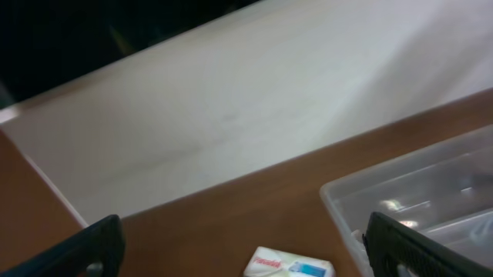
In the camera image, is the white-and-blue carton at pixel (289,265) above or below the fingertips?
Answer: below
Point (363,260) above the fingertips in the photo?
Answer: no
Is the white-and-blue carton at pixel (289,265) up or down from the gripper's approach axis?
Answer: down
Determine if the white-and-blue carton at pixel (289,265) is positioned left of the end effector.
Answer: no
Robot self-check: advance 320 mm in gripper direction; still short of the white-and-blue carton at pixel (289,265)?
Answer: no
